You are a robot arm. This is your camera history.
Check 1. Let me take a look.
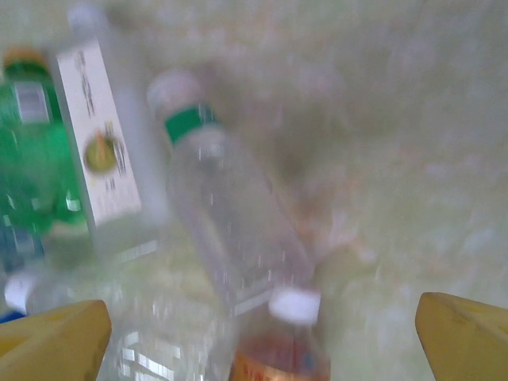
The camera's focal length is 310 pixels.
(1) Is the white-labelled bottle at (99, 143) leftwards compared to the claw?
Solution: yes
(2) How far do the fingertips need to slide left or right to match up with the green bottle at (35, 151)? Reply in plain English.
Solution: Should be 156 millimetres to the left.
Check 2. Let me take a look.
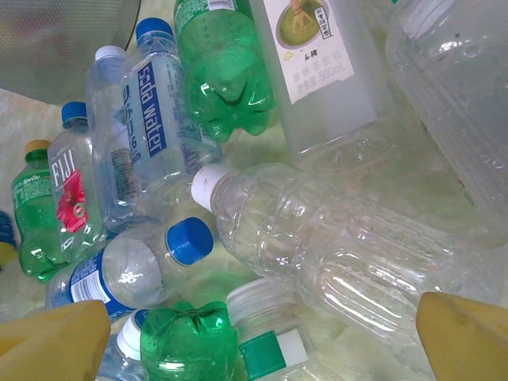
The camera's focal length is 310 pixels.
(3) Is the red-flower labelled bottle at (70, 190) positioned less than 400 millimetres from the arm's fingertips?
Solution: yes
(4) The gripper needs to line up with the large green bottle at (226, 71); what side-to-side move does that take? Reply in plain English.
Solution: From here, 20 millimetres to the left.
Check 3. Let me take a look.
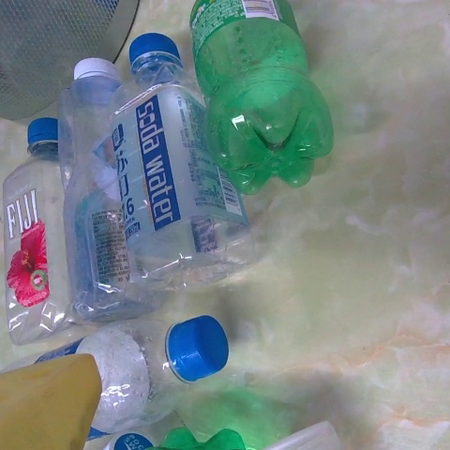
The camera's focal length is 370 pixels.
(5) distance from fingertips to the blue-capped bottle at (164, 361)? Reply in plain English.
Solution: About 115 millimetres straight-line.
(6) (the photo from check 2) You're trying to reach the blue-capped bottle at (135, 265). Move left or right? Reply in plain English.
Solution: Left, I think.
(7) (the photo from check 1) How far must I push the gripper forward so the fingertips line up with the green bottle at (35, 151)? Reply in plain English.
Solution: Roughly 136 millimetres ahead of the tips.
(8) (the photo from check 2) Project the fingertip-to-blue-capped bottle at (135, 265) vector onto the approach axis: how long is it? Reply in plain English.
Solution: 103 millimetres forward.
